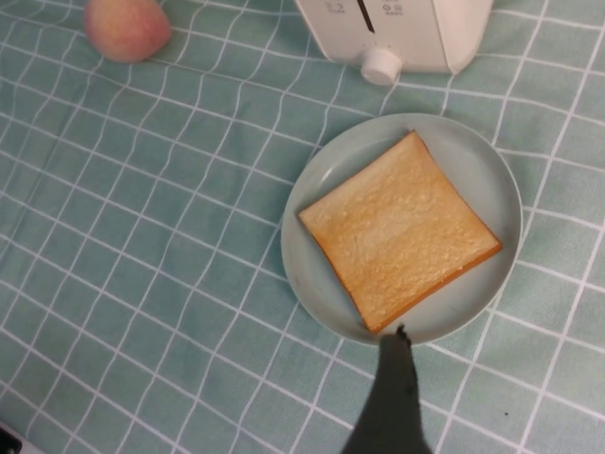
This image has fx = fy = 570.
- Depth estimate for the point at (411, 382), please. Measure in cm. Roughly is fine.
- 9 centimeters.
- What distance separates the point at (544, 330) from the point at (127, 166) (cm)? Roughly is fine.
- 42 centimeters.
- What's the camera depth reading for the point at (367, 122) (cm)? Roughly is fine.
- 48 centimeters.
- Is it the case that the point at (127, 166) is closer to the camera than the point at (544, 330)? Answer yes or no.
- No.
- How far does the point at (367, 122) sit from the point at (357, 183) (cm)? Roughly is fine.
- 6 centimeters.
- Estimate the camera's range to the point at (132, 139). Measure in cm. Roughly is fine.
- 60 centimeters.
- How much distance lies between the point at (3, 343) and the point at (132, 139), point to point (cm)? Roughly is fine.
- 24 centimeters.
- How far off is the point at (3, 343) from whoever took this picture (cm)? Roughly is fine.
- 59 centimeters.
